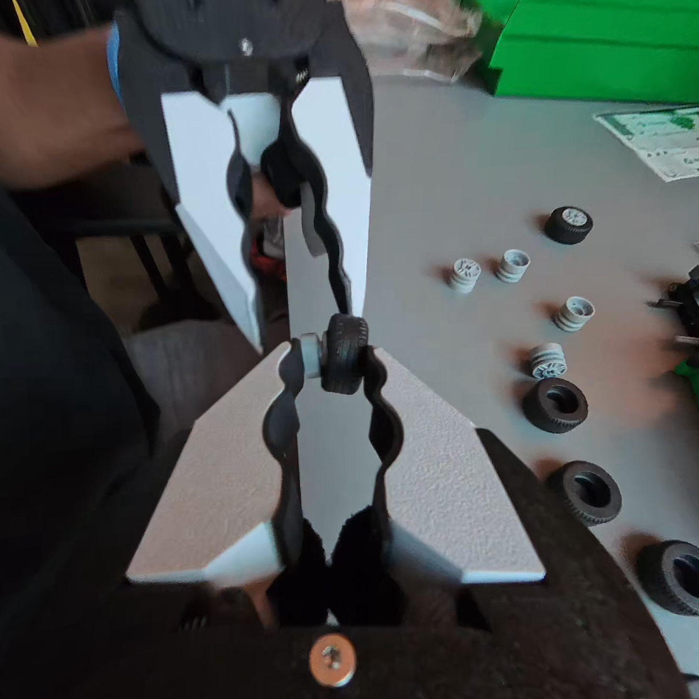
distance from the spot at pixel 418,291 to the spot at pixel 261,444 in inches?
8.0 inches.

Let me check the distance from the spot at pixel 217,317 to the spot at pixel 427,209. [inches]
36.2 inches.

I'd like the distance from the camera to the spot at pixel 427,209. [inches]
12.8 inches.

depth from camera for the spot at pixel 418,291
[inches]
10.6 inches.

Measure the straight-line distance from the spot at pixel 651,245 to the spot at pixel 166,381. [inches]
17.0 inches.

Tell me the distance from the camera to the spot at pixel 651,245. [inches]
12.6 inches.

